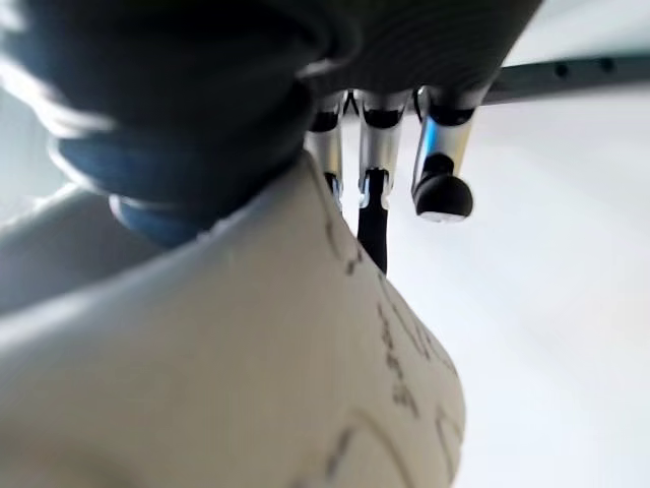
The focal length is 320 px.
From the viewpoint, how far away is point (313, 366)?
6.8cm

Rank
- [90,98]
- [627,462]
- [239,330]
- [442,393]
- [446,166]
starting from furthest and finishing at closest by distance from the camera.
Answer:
1. [627,462]
2. [446,166]
3. [442,393]
4. [239,330]
5. [90,98]

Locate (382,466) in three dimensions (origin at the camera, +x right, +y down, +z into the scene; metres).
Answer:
(0.017, 0.049, 0.075)

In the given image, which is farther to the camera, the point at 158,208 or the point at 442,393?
the point at 442,393

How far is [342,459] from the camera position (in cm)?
6.7

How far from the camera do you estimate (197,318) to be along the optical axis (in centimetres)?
5.8

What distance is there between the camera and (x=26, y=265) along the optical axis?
6.3 cm

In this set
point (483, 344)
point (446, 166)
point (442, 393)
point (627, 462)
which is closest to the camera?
point (442, 393)

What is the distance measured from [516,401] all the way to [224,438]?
32.8 centimetres

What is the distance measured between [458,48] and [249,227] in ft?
0.194

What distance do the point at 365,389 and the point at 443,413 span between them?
1.91 inches

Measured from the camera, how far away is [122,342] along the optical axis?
0.154 feet

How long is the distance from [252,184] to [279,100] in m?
0.018

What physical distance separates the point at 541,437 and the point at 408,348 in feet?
0.893

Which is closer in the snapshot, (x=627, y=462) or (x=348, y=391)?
(x=348, y=391)

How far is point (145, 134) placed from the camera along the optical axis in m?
0.048

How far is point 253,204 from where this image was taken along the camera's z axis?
0.234 feet

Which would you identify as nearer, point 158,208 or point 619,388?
point 158,208

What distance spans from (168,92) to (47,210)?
0.049m

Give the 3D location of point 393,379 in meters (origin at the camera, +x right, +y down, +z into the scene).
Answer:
(0.023, 0.033, 0.086)

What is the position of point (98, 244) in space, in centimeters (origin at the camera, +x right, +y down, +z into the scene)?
(-4.1, -0.3, 6.2)

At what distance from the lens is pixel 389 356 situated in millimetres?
87

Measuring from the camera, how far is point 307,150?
77 mm
